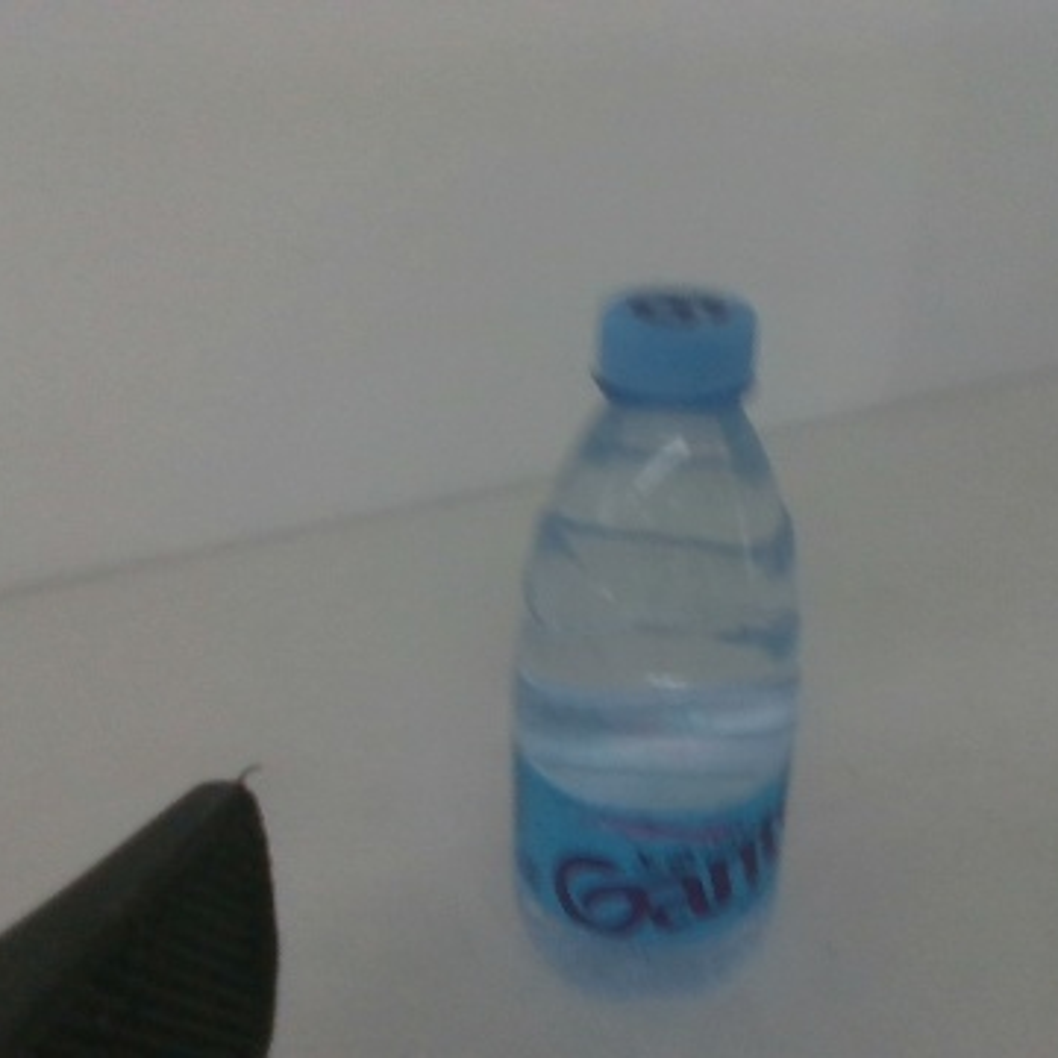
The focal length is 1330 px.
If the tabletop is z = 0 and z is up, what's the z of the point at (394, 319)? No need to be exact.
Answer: It's 7 cm up.
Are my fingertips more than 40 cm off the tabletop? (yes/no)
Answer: no
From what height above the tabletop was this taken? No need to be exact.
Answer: The camera is at 25 cm.
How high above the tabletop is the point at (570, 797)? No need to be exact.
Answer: Its height is 6 cm.
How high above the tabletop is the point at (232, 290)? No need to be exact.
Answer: It's 9 cm up.
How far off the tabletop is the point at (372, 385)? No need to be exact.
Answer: Its height is 5 cm.
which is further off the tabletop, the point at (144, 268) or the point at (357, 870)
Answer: The point at (144, 268) is higher.
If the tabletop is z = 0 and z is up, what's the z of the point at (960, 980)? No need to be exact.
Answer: Its height is 0 cm.
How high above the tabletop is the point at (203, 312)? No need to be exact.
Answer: Its height is 9 cm.
